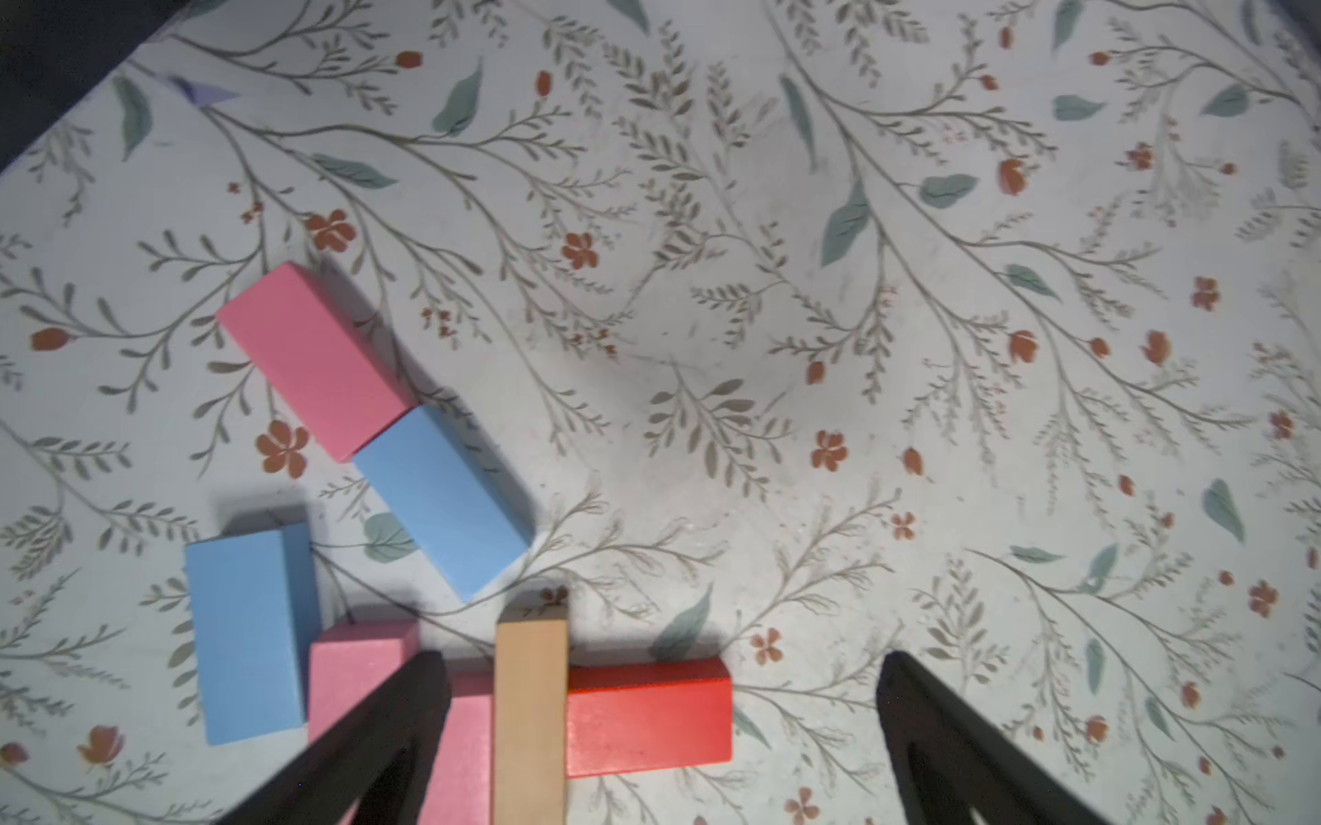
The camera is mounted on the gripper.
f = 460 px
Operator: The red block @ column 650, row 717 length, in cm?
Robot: 6.0 cm
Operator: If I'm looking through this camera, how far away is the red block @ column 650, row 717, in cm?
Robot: 16.6 cm
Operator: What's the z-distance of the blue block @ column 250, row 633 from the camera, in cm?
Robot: 14.8 cm
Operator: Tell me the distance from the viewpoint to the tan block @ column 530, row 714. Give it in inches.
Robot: 6.3 in
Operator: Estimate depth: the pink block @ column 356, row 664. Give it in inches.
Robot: 6.0 in
